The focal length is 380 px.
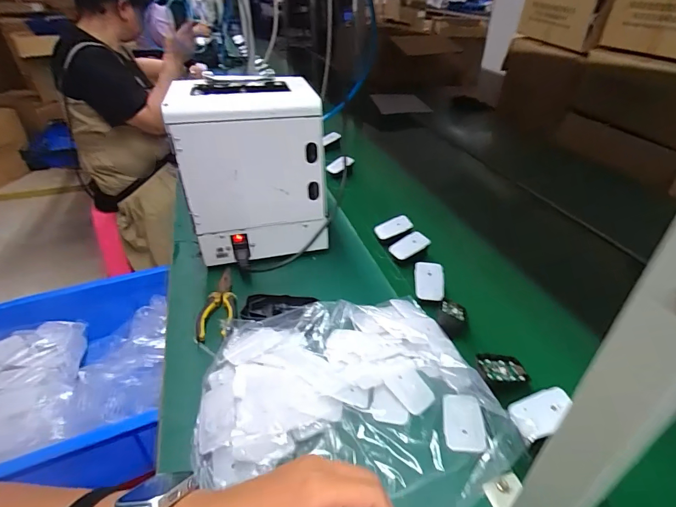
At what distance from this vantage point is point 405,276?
28.14 inches

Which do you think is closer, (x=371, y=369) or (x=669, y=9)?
(x=371, y=369)

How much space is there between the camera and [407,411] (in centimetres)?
44.7

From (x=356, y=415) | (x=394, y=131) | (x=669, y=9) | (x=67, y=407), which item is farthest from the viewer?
(x=394, y=131)

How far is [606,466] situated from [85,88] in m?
1.408

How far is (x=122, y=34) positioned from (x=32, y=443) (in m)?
1.139

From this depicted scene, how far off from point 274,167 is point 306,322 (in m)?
0.243

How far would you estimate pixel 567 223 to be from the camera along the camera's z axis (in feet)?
4.889

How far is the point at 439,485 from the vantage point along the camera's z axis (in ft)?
1.241

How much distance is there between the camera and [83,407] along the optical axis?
65.6 centimetres

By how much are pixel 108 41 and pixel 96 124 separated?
26.4cm

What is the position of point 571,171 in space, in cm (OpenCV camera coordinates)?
(90.1, -31.4, 140.3)

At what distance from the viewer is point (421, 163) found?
1.805 meters

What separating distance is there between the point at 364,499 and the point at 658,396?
19.3 centimetres

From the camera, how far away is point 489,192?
1.638 m

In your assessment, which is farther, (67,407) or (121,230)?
(121,230)

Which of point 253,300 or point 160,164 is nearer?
point 253,300

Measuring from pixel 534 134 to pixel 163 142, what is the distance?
1360 mm

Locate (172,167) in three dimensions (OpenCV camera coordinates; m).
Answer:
(-0.553, -0.288, 1.337)

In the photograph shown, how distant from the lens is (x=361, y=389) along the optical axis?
46.1 cm

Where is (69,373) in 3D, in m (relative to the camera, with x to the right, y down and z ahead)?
(-0.484, 0.219, 0.736)

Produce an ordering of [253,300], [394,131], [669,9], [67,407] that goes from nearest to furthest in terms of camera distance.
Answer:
[253,300] < [67,407] < [669,9] < [394,131]

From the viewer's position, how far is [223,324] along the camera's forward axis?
1.785ft
